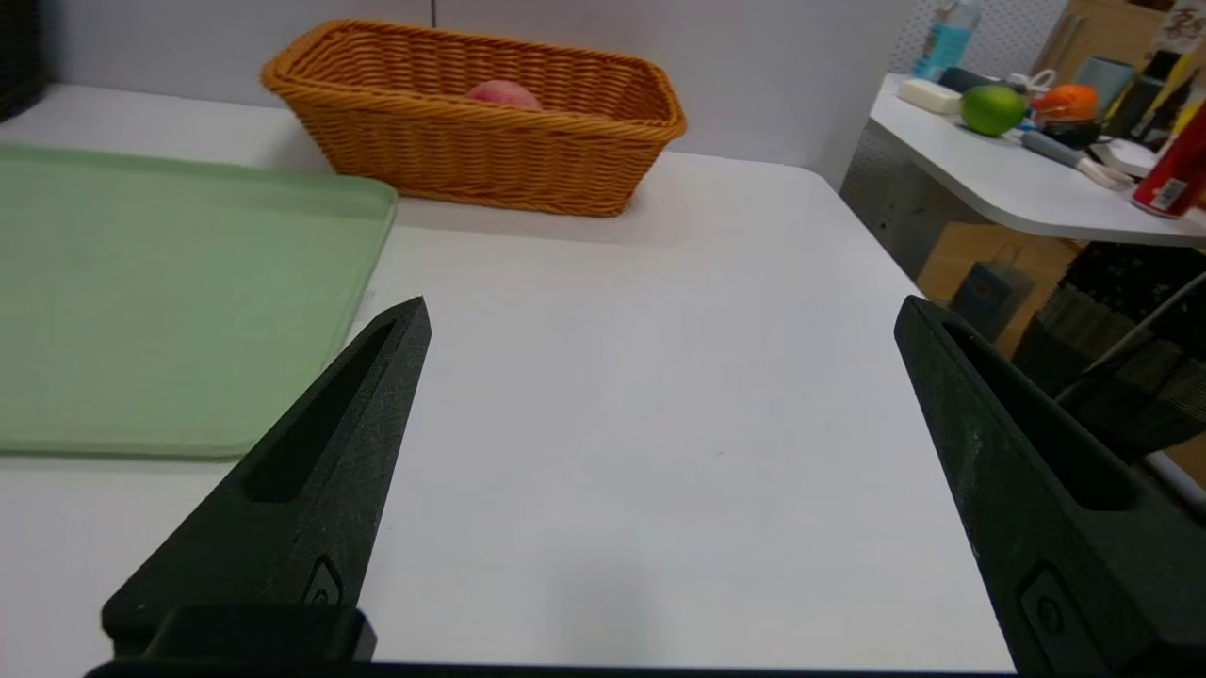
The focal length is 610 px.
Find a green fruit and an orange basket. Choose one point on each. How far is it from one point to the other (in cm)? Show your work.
Green fruit: pixel (994, 104), depth ≈ 83.4 cm
Orange basket: pixel (382, 64), depth ≈ 54.2 cm
Offset across the image ≈ 73.7 cm
Depth offset = 83.4 − 54.2 = 29.2 cm
Total distance = √(offset across the image² + depth offset²) = √(73.7² + 29.2²) = 79.3 cm
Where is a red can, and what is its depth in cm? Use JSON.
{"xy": [1170, 191], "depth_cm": 68.9}
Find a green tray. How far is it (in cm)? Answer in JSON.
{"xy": [186, 266], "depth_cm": 36.0}
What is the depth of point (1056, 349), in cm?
133.0
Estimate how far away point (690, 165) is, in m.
0.610
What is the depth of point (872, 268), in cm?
49.2
